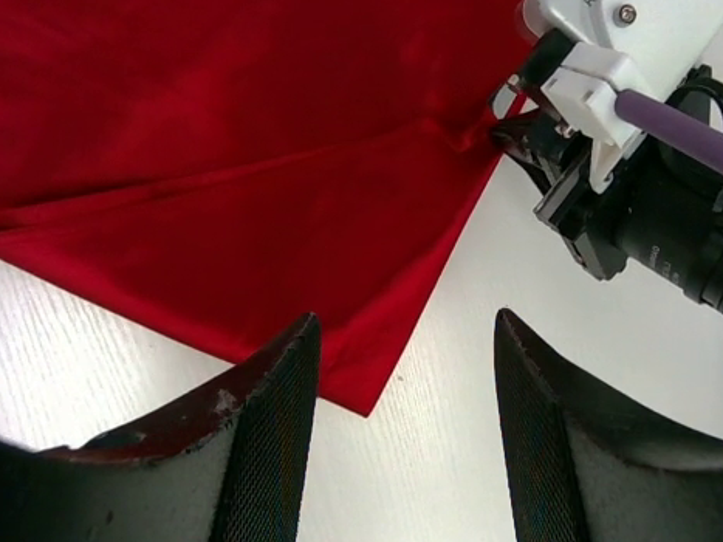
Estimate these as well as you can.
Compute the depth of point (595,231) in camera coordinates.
About 20.9 cm

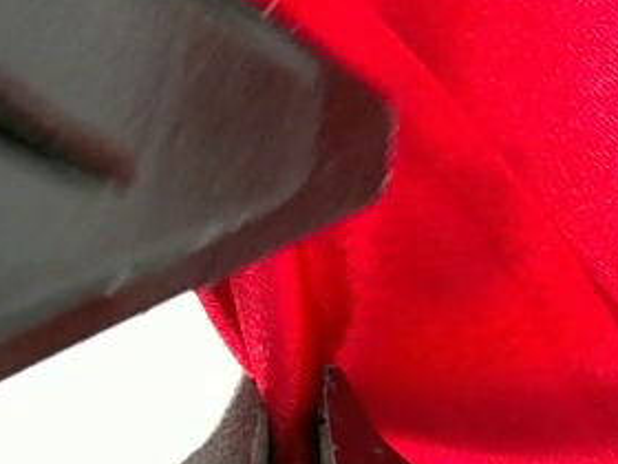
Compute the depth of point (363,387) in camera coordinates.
About 14.1 cm

